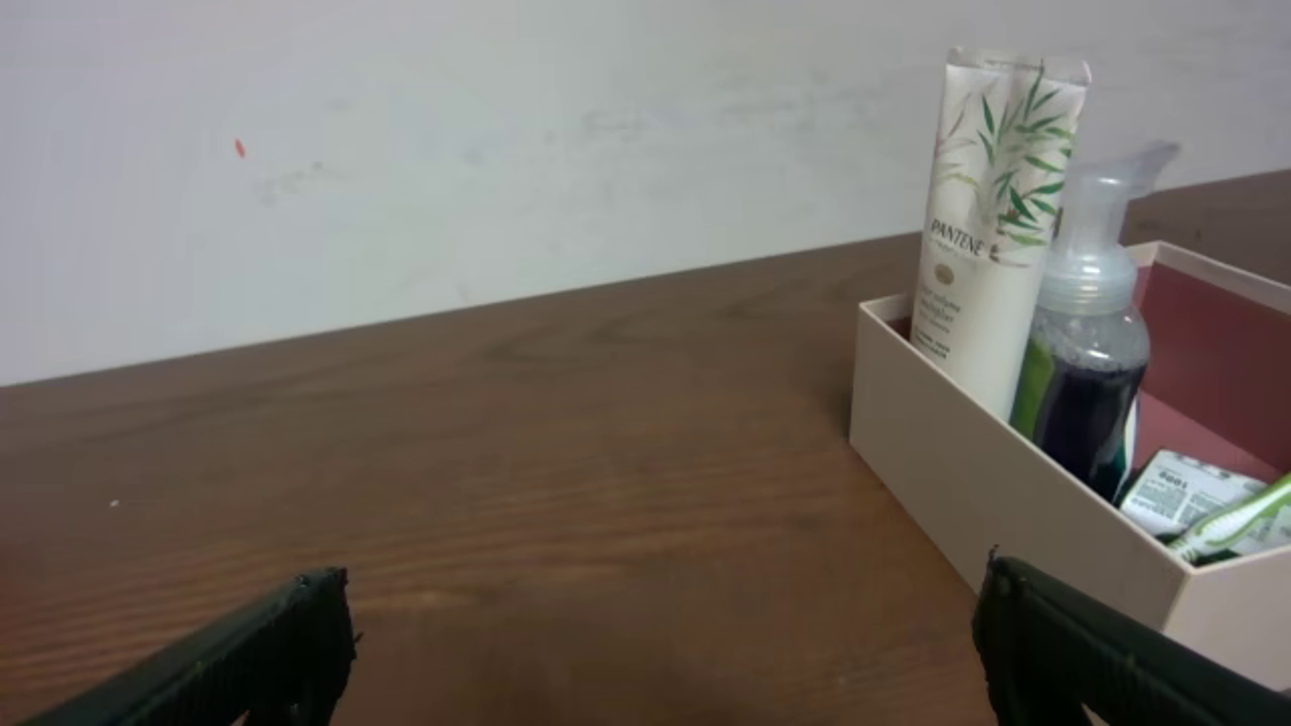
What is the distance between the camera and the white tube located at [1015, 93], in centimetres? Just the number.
23.8
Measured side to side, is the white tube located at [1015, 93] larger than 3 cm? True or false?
true
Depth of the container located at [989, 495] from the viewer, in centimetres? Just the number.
26.1
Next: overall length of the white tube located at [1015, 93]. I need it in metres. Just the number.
0.126
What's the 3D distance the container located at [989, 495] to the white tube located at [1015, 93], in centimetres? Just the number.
15.3
